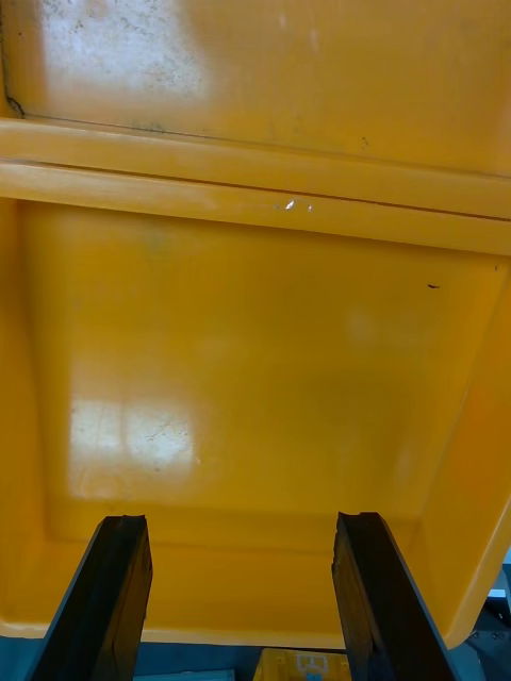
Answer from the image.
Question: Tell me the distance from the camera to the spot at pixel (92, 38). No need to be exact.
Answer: 21 cm

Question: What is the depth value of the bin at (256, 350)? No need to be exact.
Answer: 28 cm

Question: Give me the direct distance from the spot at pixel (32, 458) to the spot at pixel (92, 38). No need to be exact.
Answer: 27 cm

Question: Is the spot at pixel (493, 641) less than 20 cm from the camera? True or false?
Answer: False

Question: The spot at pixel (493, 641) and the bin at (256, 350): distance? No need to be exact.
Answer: 62 cm

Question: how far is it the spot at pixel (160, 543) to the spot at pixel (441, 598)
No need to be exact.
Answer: 22 cm

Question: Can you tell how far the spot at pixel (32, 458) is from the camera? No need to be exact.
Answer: 30 cm

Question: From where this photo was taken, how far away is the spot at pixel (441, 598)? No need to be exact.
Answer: 31 cm

